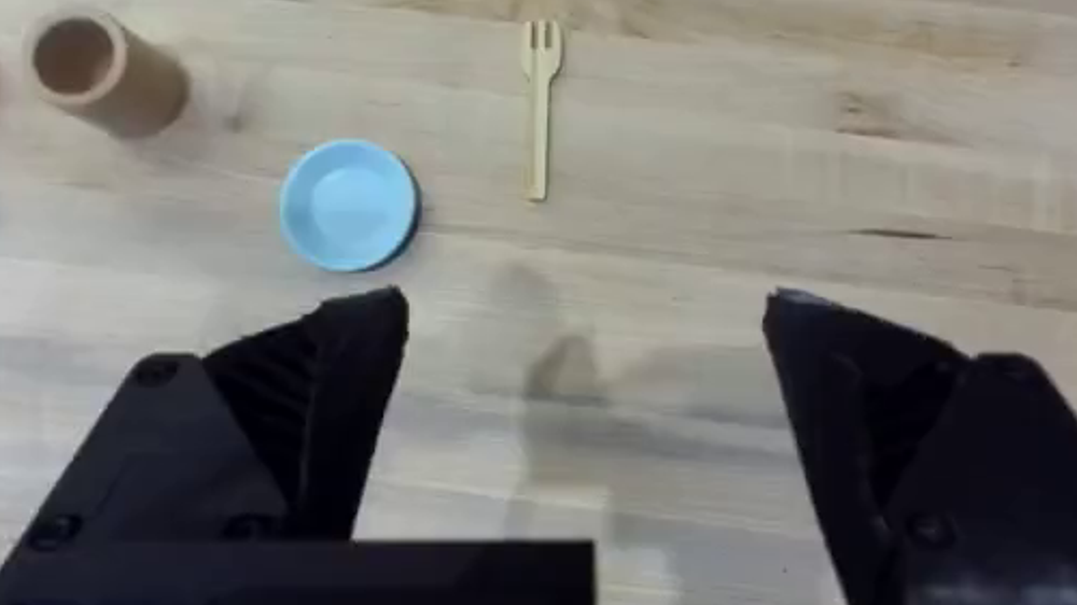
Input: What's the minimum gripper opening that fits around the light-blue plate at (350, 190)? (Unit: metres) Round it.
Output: 0.08 m
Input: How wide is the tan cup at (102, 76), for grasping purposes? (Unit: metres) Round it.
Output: Just about 0.05 m.
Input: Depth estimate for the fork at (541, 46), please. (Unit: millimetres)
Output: I'd estimate 479 mm.
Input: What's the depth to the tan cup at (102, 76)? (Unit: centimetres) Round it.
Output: About 46 cm.
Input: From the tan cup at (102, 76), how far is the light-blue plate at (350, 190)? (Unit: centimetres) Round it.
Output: Approximately 16 cm.
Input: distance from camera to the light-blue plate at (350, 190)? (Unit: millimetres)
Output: Around 465 mm.
